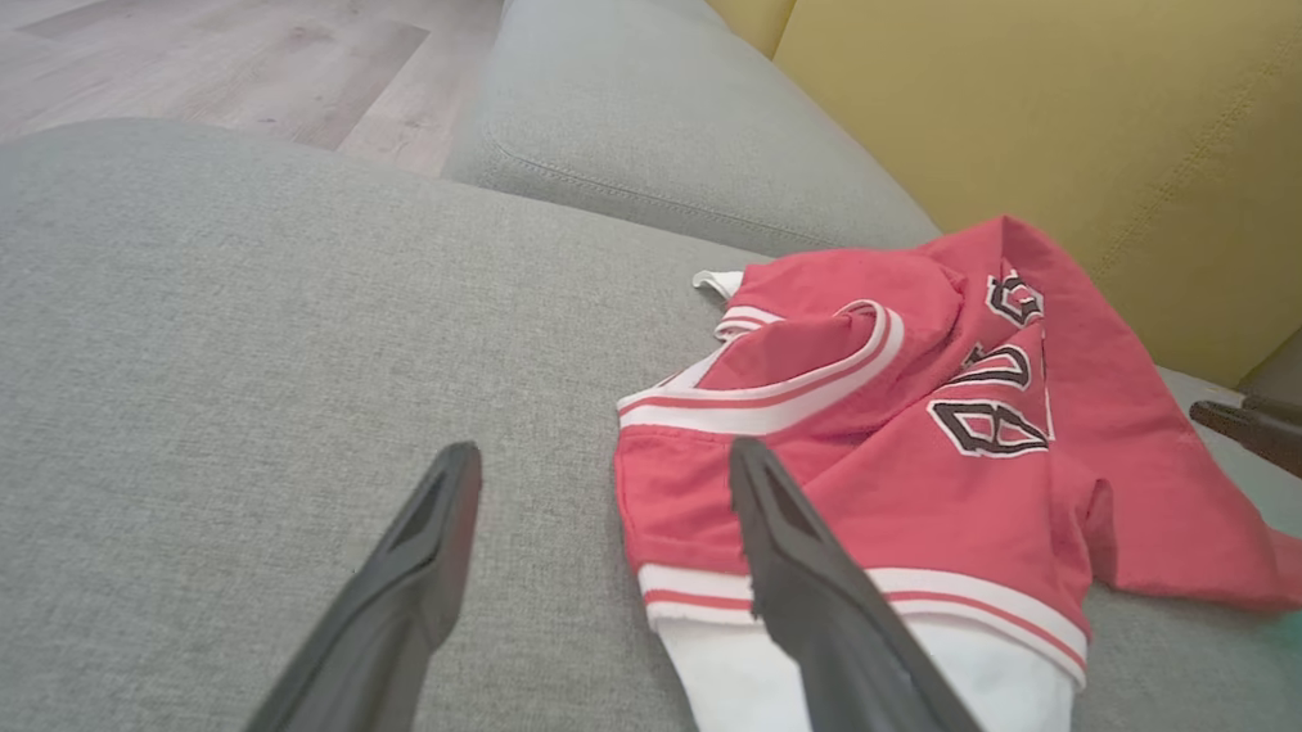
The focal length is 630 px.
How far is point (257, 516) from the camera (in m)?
0.175
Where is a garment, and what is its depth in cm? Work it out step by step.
Position in the image: (936, 373)
Endpoints: (719, 275), (1068, 714)
Size in the image = sqrt((1068 - 719)**2 + (714 - 275)**2) = 561 px
Physical size ~ 22.9 cm
Depth = focal length * physical size / size in the image = 630 * 22.9 / 561 = 25.7 cm
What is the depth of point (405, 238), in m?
0.306
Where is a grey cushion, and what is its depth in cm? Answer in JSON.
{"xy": [644, 125], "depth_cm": 62.2}
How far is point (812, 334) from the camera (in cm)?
25.1
